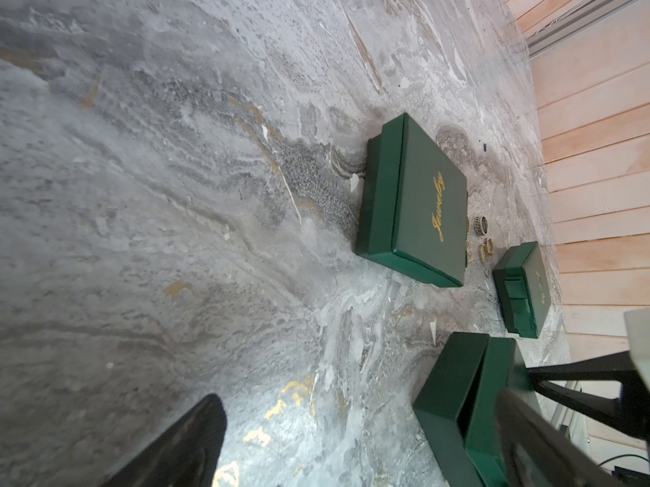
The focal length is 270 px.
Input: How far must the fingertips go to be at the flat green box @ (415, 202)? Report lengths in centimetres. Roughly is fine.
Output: From the fingertips, the distance to the flat green box @ (415, 202) comes to 11 cm.
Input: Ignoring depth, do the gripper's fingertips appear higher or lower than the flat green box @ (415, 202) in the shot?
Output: In the shot, the gripper's fingertips appear lower than the flat green box @ (415, 202).
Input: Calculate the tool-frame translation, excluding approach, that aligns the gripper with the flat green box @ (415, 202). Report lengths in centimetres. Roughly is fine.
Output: In the end effector's frame, pointing the fingers straight at the flat green box @ (415, 202) calls for a shift of 3 cm right and 4 cm up.
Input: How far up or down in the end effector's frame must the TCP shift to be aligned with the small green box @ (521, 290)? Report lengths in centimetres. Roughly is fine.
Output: In the gripper's frame, the vertical correction needed to align with the small green box @ (521, 290) is 9 cm down.
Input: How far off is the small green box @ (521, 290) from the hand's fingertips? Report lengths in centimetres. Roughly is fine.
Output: The separation between the fingertips and the small green box @ (521, 290) measures 27 cm.
